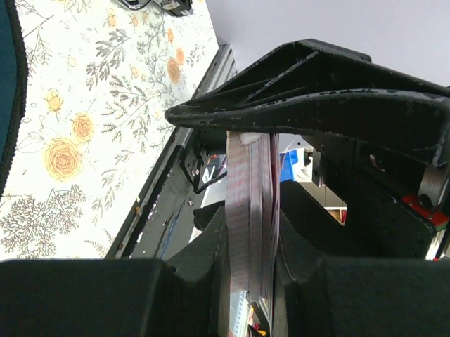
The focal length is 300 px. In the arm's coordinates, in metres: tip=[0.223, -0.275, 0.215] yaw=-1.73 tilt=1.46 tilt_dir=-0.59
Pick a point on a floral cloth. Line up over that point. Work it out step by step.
Floral cloth: pixel (119, 60)
Going straight down, the gripper lands at: (253, 209)
Offset right in the image ≈ 0.121 m (measured parallel to the ground, though from here the point appears left of the landing spot)
Offset up in the image ≈ 0.202 m
Image right, in the arm's axes = (cos(yaw), sin(yaw)) = (cos(-1.73), sin(-1.73)) = (-0.159, -0.987)
Image up, in the arm's axes = (-sin(yaw), cos(yaw)) = (0.987, -0.159)
Move = offset right × image right + offset up × image up = 0.121 × (-0.159, -0.987) + 0.202 × (0.987, -0.159) = (0.180, -0.152) m
Target = tip + move = (0.223, -0.275) + (0.180, -0.152) = (0.403, -0.427) m
Distance to move = √(0.180² + (-0.152)²) = 0.236 m
Lined up before moving (within 0.02 m)? 0.236 ≥ 0.02, so no
